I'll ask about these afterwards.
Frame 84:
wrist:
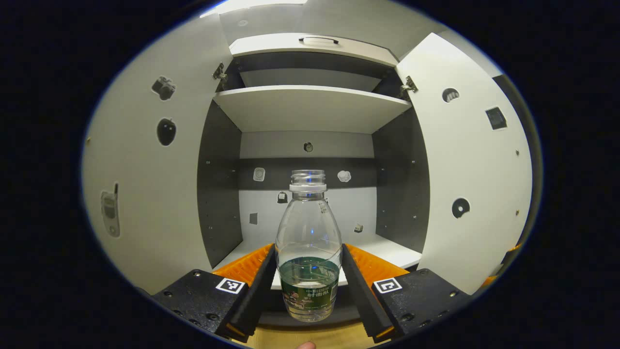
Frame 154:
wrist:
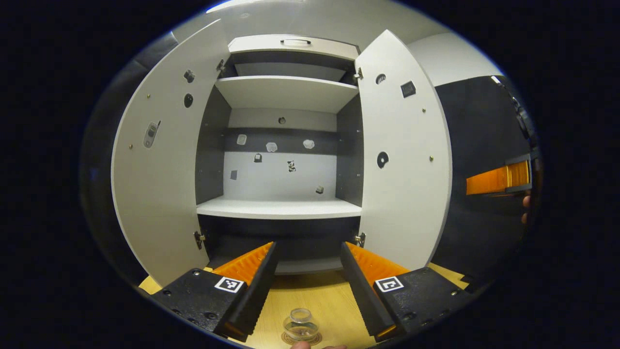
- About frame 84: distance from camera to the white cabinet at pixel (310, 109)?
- ~15.0 in
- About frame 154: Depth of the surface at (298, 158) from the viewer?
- ~26.7 in
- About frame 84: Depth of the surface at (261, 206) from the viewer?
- ~19.6 in
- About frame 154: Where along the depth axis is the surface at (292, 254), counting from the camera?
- ~19.1 in
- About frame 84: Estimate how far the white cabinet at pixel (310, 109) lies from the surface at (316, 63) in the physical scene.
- ~7.2 in
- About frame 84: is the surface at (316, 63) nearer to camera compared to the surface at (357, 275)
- nope
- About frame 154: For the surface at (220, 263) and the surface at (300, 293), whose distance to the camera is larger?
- the surface at (300, 293)
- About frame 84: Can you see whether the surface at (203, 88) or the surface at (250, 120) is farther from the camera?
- the surface at (250, 120)
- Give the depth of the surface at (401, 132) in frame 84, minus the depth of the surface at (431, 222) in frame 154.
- 7.9 in
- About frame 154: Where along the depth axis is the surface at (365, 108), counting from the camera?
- ~15.7 in
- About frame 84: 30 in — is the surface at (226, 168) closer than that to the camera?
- yep
